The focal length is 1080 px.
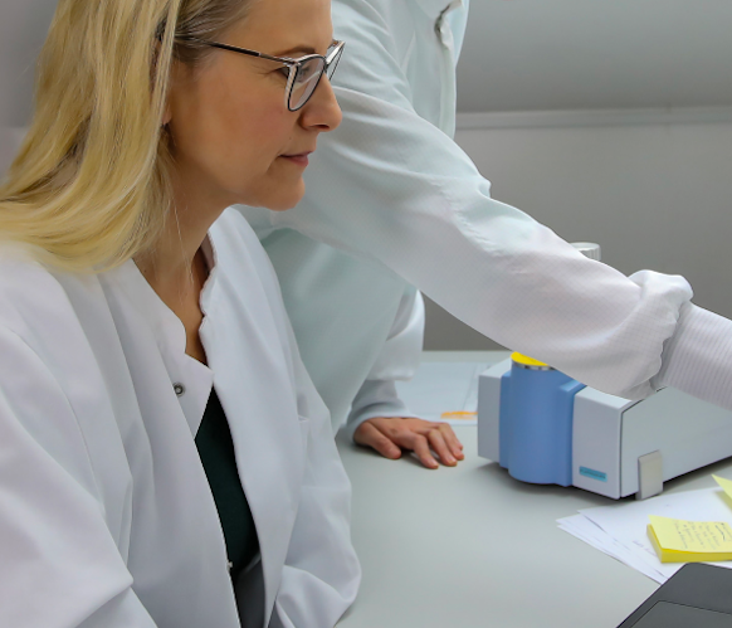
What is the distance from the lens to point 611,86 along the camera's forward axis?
215cm

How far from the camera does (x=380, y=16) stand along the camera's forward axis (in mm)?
1168

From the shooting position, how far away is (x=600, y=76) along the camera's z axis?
6.96 feet

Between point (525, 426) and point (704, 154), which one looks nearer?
point (525, 426)

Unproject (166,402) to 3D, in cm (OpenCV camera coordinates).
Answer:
(-15, 7, 86)

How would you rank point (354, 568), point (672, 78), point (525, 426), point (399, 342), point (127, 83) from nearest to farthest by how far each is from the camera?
1. point (127, 83)
2. point (354, 568)
3. point (525, 426)
4. point (399, 342)
5. point (672, 78)

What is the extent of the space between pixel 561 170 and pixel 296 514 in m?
1.42

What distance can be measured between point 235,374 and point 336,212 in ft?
0.71

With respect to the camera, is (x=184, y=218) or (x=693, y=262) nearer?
(x=184, y=218)

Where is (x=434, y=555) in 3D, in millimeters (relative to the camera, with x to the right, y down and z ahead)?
(68, 235, 1076)

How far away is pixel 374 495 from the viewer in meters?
1.25

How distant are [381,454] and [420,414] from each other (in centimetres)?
20

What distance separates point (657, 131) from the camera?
2.23m

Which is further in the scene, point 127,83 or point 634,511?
point 634,511

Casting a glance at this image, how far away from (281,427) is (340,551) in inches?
5.1

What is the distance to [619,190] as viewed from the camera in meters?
2.26

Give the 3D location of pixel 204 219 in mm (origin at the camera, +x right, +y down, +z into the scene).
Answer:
(-142, -84, 963)

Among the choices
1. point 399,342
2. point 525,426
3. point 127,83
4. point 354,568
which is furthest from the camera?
point 399,342

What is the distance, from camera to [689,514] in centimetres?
113

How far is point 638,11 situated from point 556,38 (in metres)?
0.17

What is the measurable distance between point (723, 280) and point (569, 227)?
35cm

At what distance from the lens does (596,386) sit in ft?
3.17

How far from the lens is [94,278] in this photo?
0.83 meters
